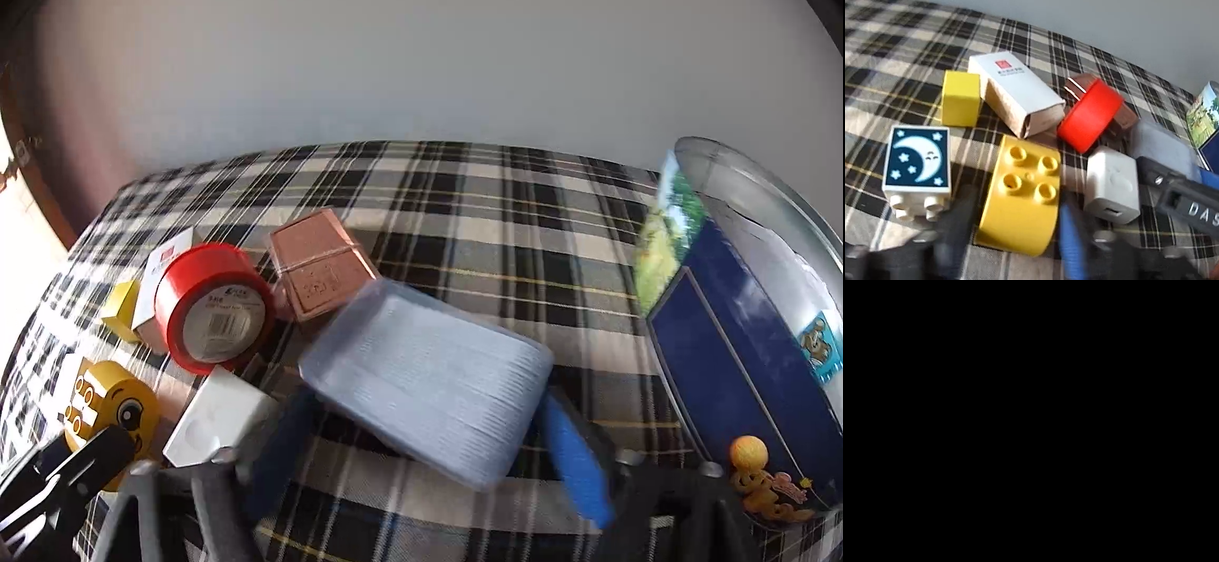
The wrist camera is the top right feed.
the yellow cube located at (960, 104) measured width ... 2.5cm.
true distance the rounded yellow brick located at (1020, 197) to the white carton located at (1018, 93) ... 8.3cm.
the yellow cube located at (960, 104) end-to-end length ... 3.9cm.
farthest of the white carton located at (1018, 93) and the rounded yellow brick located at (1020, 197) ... The white carton.
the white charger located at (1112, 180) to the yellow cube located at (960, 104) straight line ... 11.1cm.
